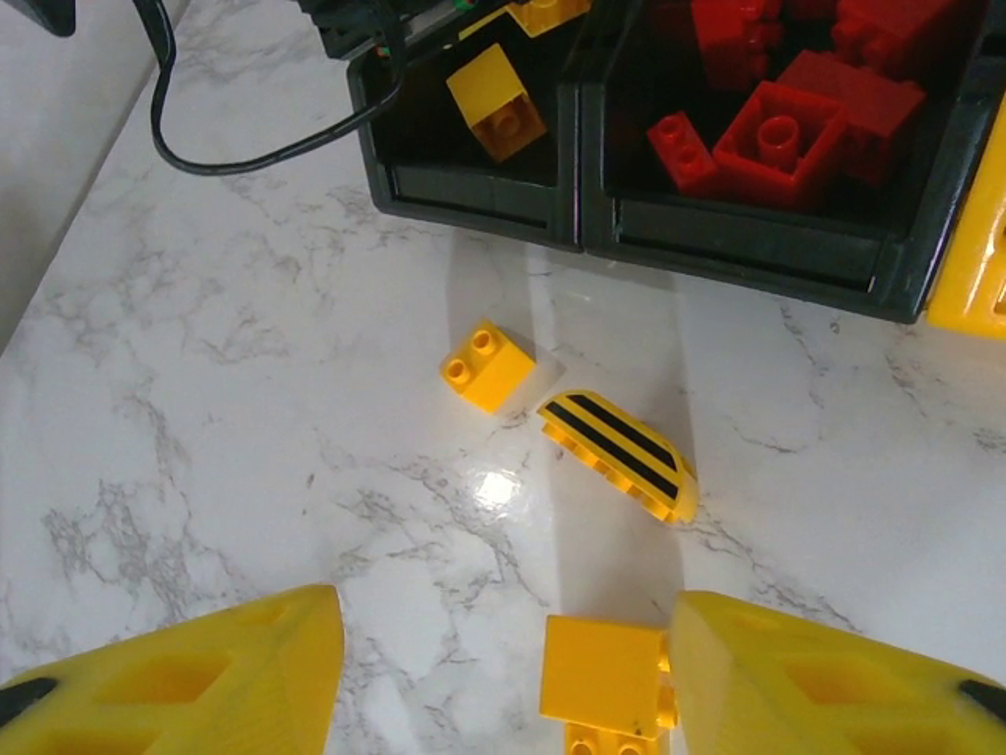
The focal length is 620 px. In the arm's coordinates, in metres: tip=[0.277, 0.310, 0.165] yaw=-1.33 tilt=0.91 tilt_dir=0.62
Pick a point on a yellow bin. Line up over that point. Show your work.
Yellow bin: pixel (976, 266)
Where the gripper would land: (692, 631)
Error right in the image ≈ 0.098 m
Error up in the image ≈ 0.094 m
Image right, in the arm's axes = (cos(yaw), sin(yaw)) = (cos(-1.33), sin(-1.33)) = (0.238, -0.971)
Image up, in the arm's axes = (-sin(yaw), cos(yaw)) = (0.971, 0.238)
Move = error right × image right + error up × image up = 0.098 × (0.238, -0.971) + 0.094 × (0.971, 0.238) = (0.115, -0.073) m
Target = tip + move = (0.277, 0.310) + (0.115, -0.073) = (0.392, 0.237) m
Length of the move = √(0.115² + (-0.073)²) = 0.136 m
Lined up before moving (within 0.02 m)? 0.136 ≥ 0.02, so no
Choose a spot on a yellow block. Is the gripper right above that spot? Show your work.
Yellow block: pixel (605, 677)
Where the gripper would land: (692, 631)
Error right in the image ≈ -0.022 m
Error up in the image ≈ -0.014 m
Image right, in the arm's axes = (cos(yaw), sin(yaw)) = (cos(-1.33), sin(-1.33)) = (0.238, -0.971)
Image up, in the arm's axes = (-sin(yaw), cos(yaw)) = (0.971, 0.238)
Move = error right × image right + error up × image up = -0.022 × (0.238, -0.971) + (-0.014) × (0.971, 0.238) = (-0.019, 0.018) m
Target = tip + move = (0.277, 0.310) + (-0.019, 0.018) = (0.258, 0.328) m
Length of the move = √((-0.019)² + 0.018²) = 0.026 m
Lined up (within 0.02 m)? 0.026 ≥ 0.02, so no
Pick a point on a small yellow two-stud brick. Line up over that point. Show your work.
Small yellow two-stud brick: pixel (488, 365)
Where the gripper would land: (692, 631)
Error right in the image ≈ -0.064 m
Error up in the image ≈ 0.102 m
Image right, in the arm's axes = (cos(yaw), sin(yaw)) = (cos(-1.33), sin(-1.33)) = (0.238, -0.971)
Image up, in the arm's axes = (-sin(yaw), cos(yaw)) = (0.971, 0.238)
Move = error right × image right + error up × image up = -0.064 × (0.238, -0.971) + 0.102 × (0.971, 0.238) = (0.084, 0.086) m
Target = tip + move = (0.277, 0.310) + (0.084, 0.086) = (0.361, 0.396) m
Length of the move = √(0.084² + 0.086²) = 0.120 m
Lined up before moving (within 0.02 m)? 0.120 ≥ 0.02, so no
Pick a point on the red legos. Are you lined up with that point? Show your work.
Red legos: pixel (786, 126)
Where the gripper would land: (692, 631)
Error right in the image ≈ 0.061 m
Error up in the image ≈ 0.163 m
Image right, in the arm's axes = (cos(yaw), sin(yaw)) = (cos(-1.33), sin(-1.33)) = (0.238, -0.971)
Image up, in the arm's axes = (-sin(yaw), cos(yaw)) = (0.971, 0.238)
Move = error right × image right + error up × image up = 0.061 × (0.238, -0.971) + 0.163 × (0.971, 0.238) = (0.173, -0.020) m
Target = tip + move = (0.277, 0.310) + (0.173, -0.020) = (0.450, 0.290) m
Length of the move = √(0.173² + (-0.020)²) = 0.174 m
Lined up (within 0.02 m)? 0.174 ≥ 0.02, so no
